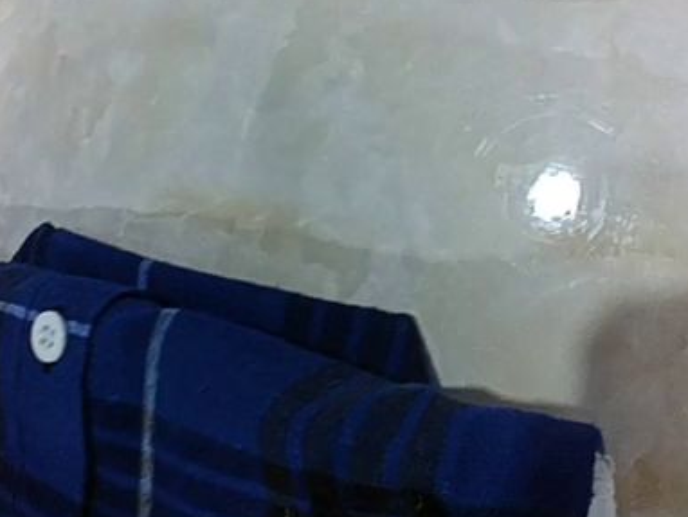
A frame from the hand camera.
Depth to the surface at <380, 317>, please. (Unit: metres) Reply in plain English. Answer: The z-distance from the camera to the surface at <380, 317> is 0.145 metres.
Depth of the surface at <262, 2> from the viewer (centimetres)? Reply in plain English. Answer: The distance from the camera to the surface at <262, 2> is 16.8 centimetres.
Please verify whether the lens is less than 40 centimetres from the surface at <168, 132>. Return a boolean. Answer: true
